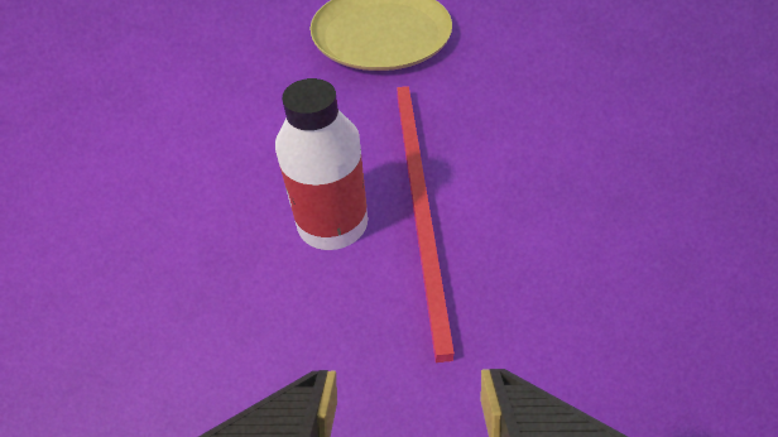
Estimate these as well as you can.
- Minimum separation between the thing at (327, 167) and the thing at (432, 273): 0.034 metres
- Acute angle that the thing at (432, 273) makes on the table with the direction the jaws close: 84°
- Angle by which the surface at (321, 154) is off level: 61°
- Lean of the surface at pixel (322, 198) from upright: 0°
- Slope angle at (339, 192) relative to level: 90°
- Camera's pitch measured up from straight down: 37°
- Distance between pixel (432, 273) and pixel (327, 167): 0.098 metres
